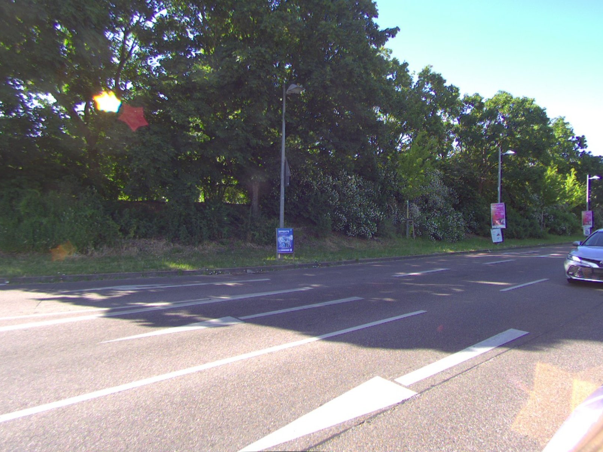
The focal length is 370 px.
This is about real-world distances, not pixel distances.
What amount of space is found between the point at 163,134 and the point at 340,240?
33.4 feet

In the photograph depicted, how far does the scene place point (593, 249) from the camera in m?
9.60

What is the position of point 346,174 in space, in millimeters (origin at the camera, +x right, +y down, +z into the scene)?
(2662, -2998, 22500)

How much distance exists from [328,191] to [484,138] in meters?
16.1

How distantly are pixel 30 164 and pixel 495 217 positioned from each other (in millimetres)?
25917

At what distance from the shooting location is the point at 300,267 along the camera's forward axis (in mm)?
12962

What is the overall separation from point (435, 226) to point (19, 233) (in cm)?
2204

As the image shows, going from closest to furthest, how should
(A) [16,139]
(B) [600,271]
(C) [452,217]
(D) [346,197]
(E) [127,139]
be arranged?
(B) [600,271] < (E) [127,139] < (A) [16,139] < (D) [346,197] < (C) [452,217]

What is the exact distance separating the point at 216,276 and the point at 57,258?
5.14 meters

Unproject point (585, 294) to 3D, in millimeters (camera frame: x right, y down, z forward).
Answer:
(6071, 1416, 8242)

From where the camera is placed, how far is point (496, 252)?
2075 centimetres

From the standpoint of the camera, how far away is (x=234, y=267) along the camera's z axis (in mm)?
11658

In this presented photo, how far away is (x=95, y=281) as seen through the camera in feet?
30.4

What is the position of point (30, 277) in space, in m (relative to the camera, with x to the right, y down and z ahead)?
(-6.67, 1.23, 9.01)

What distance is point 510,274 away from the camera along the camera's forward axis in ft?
37.9

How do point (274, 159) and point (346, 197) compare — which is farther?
point (346, 197)

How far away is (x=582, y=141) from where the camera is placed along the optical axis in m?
49.4

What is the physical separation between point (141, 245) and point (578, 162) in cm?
5662

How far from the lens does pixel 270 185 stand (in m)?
19.8

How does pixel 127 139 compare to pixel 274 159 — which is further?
pixel 274 159

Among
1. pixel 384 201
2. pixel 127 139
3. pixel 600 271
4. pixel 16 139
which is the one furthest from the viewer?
pixel 384 201

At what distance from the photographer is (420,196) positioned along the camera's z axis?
86.7 feet

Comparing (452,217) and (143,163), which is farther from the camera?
(452,217)
